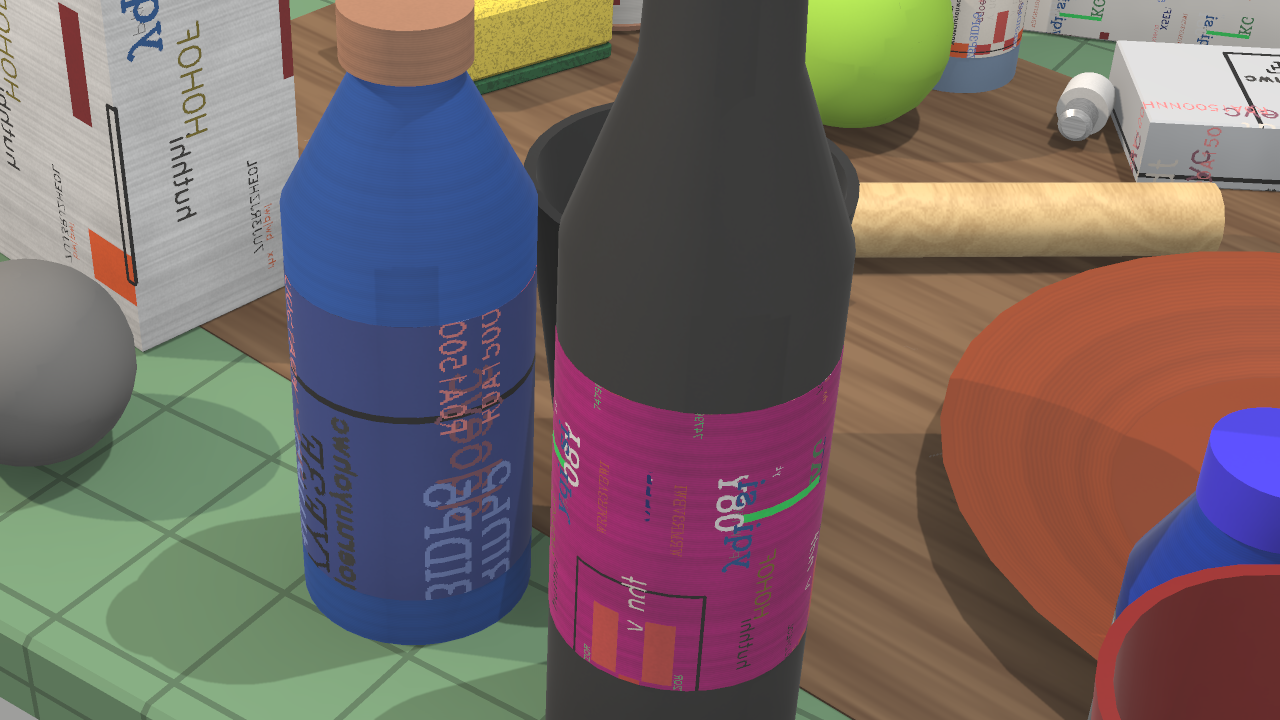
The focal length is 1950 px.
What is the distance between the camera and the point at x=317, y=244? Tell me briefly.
43.0 centimeters.

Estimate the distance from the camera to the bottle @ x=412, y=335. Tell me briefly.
The bottle @ x=412, y=335 sits about 43.6 centimeters away.

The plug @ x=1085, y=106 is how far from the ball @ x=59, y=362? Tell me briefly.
Best guess: 38.8 centimeters.

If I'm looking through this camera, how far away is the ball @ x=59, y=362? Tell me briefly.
I'd say 50.9 centimeters.

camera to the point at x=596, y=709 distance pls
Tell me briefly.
I'd estimate 43.6 centimeters.

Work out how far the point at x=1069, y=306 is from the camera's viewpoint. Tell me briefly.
Depth: 60.2 centimeters.

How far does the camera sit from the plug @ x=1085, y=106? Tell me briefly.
Roughly 71.5 centimeters from the viewpoint.

